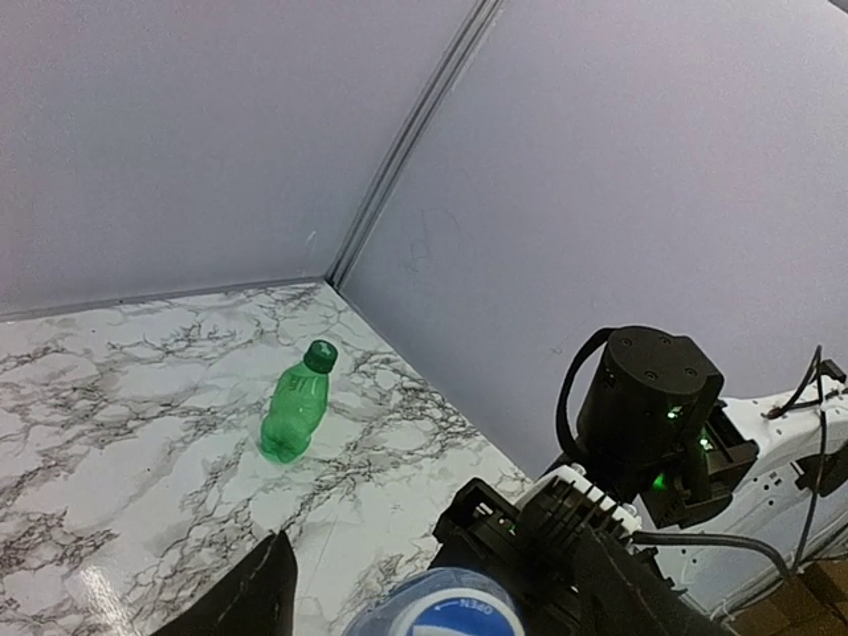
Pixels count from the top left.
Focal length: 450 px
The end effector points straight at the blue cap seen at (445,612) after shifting 0.1 inches to the right and 1.6 inches down.
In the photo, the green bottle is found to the left of the gripper.
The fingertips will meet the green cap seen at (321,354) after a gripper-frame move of 4.3 inches to the left, 4.6 inches down and 12.4 inches forward.
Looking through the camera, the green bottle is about 17.8 inches away.
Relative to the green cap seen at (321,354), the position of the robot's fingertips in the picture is lower.
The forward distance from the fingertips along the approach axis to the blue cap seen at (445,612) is 0.3 inches.
